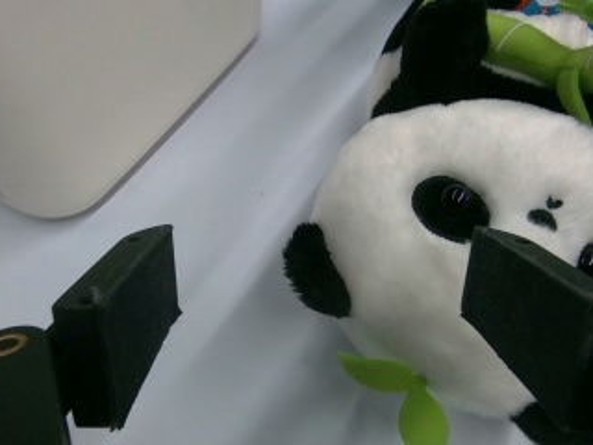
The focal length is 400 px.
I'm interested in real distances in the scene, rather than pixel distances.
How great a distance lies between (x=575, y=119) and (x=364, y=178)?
0.075 metres

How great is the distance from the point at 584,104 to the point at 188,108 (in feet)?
0.752

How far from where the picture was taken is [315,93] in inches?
12.28

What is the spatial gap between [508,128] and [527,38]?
0.061 m

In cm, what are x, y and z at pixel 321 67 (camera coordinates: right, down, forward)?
(2.0, -12.7, 32.9)

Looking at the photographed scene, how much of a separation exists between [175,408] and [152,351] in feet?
0.411

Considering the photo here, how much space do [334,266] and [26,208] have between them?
0.595ft

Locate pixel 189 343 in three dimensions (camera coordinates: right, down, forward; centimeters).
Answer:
(-5.6, 6.3, 20.7)

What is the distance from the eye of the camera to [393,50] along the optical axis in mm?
215

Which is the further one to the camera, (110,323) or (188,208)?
(188,208)

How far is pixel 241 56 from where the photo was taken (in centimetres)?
33.1

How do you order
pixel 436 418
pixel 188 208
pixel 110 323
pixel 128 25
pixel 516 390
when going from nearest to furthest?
pixel 110 323, pixel 516 390, pixel 436 418, pixel 128 25, pixel 188 208

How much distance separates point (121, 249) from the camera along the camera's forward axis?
0.284 feet

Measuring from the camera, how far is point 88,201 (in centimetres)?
23.1

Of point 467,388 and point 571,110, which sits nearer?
point 467,388

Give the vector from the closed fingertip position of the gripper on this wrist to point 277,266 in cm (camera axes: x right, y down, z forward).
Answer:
(-1.8, 1.8, 12.0)

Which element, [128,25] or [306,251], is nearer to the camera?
[306,251]

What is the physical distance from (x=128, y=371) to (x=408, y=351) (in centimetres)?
10.1

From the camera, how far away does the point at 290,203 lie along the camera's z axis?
0.844 ft

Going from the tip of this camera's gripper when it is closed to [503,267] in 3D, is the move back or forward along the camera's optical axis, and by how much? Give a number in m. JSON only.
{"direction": "back", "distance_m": 0.029}

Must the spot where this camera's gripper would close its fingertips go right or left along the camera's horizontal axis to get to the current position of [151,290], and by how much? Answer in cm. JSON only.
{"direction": "left", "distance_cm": 3.8}

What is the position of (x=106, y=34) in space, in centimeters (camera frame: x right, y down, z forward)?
(-8.9, -8.9, 18.6)

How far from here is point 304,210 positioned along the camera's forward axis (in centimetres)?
25.5

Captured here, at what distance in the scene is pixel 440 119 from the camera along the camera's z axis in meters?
0.155

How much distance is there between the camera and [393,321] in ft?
0.466

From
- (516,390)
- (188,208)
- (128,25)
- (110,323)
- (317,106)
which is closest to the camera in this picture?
(110,323)

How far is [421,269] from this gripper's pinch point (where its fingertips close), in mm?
42
